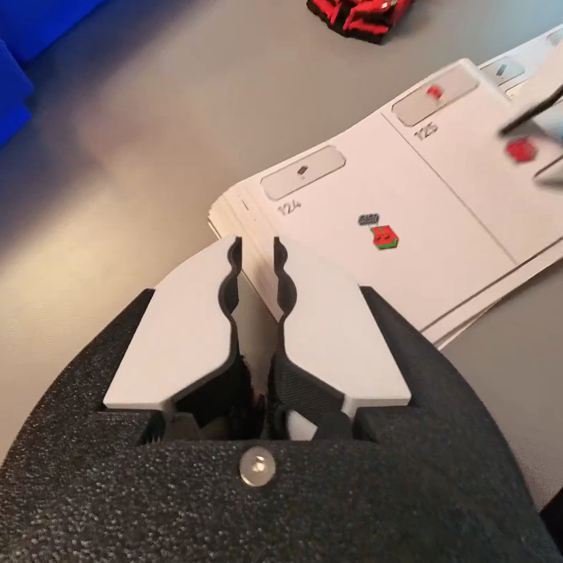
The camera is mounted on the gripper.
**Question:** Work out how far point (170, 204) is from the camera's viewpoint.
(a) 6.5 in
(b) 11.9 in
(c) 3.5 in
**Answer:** (a) 6.5 in

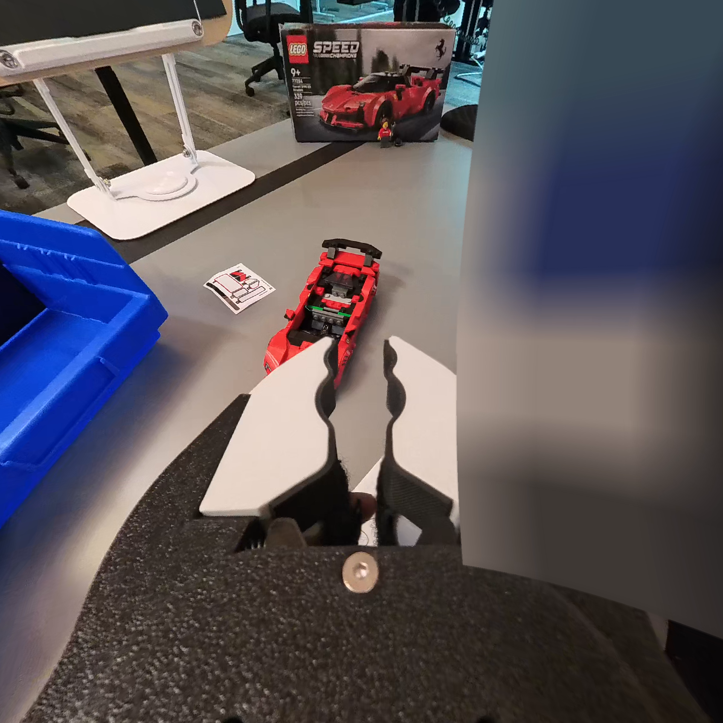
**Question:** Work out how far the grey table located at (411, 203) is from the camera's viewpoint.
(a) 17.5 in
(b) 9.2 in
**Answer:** (a) 17.5 in

